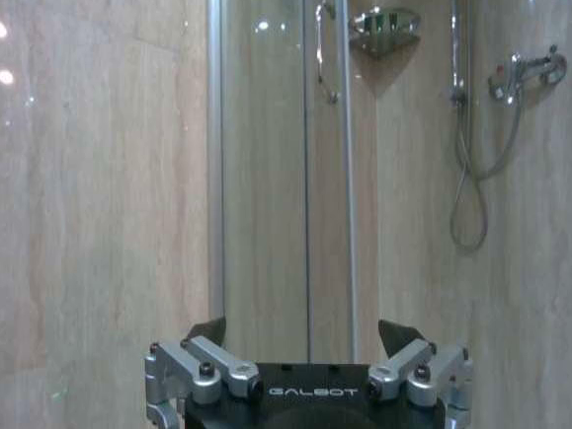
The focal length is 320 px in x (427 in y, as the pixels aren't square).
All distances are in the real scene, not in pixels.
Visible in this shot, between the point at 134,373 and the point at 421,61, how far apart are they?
1300 millimetres

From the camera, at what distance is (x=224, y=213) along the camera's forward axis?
0.906 metres

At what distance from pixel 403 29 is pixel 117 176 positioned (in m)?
1.149

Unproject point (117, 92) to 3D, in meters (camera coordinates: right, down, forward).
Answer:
(-0.407, -0.221, 0.773)

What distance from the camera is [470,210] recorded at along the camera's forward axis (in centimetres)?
116.7

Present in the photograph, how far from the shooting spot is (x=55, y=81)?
2.296ft

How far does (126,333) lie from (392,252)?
1.049 meters

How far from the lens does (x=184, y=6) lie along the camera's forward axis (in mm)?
876

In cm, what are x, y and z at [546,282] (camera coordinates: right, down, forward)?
(82.1, 16.1, 100.5)

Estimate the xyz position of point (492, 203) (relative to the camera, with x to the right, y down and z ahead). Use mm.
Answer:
(718, -28, 1115)

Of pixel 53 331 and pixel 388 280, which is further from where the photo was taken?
pixel 388 280

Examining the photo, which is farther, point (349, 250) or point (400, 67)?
point (400, 67)

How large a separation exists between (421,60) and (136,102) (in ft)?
3.538

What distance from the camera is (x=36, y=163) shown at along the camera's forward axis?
0.675 metres

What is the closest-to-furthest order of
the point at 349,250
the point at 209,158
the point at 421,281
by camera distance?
the point at 349,250
the point at 209,158
the point at 421,281

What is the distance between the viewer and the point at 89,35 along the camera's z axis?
73.9 cm

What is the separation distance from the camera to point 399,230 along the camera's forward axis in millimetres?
1366

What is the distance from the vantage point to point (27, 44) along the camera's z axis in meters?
0.672

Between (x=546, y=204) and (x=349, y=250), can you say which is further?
(x=546, y=204)

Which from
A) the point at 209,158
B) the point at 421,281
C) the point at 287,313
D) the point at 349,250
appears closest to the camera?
the point at 349,250

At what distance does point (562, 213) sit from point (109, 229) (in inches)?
50.59

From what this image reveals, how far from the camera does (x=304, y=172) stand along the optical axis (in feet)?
2.250

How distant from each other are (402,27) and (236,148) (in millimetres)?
861
